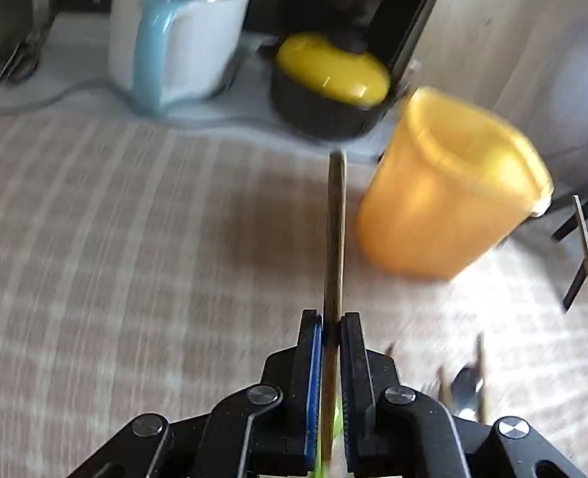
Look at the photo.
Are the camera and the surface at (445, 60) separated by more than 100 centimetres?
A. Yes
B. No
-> B. No
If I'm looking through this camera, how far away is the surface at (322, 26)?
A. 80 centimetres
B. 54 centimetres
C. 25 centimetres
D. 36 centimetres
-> B. 54 centimetres
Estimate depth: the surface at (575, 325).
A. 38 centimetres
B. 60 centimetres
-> A. 38 centimetres
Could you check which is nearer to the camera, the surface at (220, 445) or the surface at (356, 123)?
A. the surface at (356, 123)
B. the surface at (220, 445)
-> B. the surface at (220, 445)
